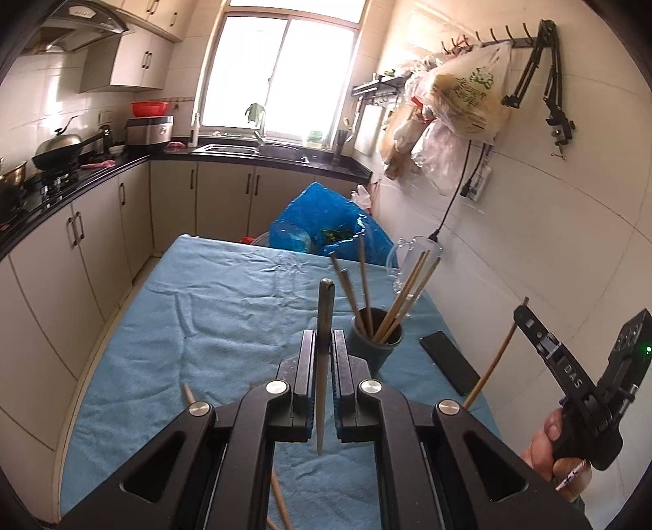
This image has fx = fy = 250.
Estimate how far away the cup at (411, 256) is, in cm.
65.2
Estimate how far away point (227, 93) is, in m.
1.555
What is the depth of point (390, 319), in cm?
38.2
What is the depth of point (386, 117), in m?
1.267
